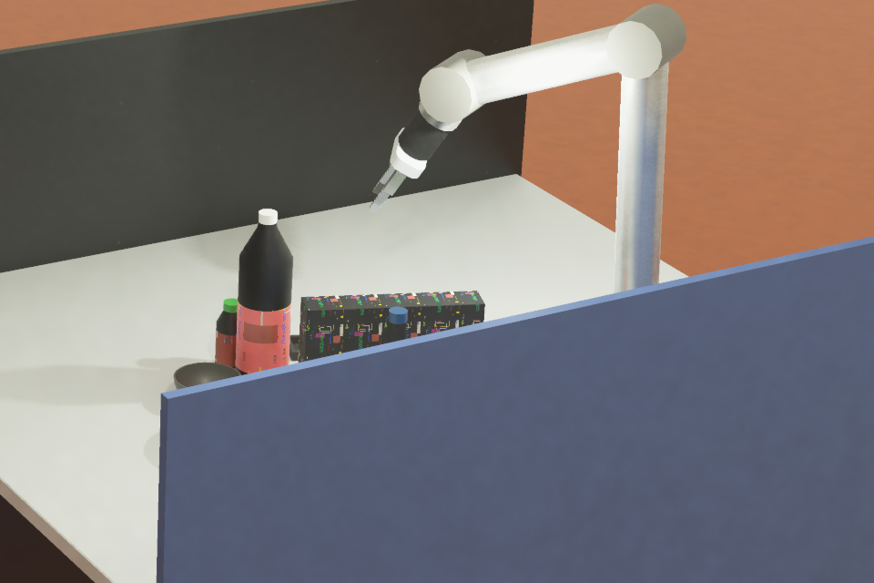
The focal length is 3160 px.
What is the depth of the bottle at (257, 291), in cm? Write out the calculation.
Real size ≈ 8.7 cm
Edges: (238, 291), (291, 293)
Size in the image = √((291 − 238)² + (293 − 291)²) = 53 px
Depth = focal length × real size ÷ size in the image = 3160 × 8.7 ÷ 53 = 518.7 cm
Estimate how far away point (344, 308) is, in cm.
507.7
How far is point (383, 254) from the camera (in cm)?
577.1
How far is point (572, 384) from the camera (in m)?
4.735
